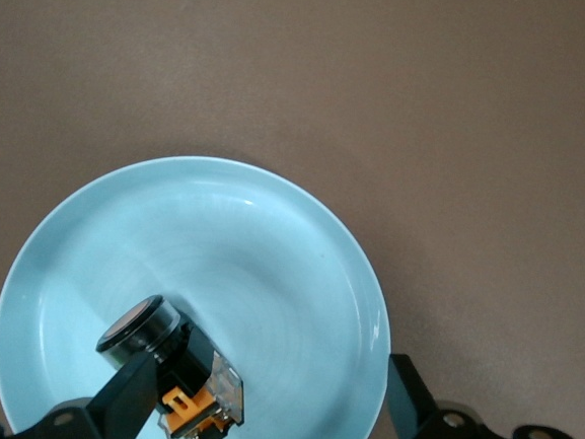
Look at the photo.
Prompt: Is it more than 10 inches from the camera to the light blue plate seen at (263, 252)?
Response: No

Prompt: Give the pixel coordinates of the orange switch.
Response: (174, 371)

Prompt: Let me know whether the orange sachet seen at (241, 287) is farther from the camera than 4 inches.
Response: No orange sachet in this image

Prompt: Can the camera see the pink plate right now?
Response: No

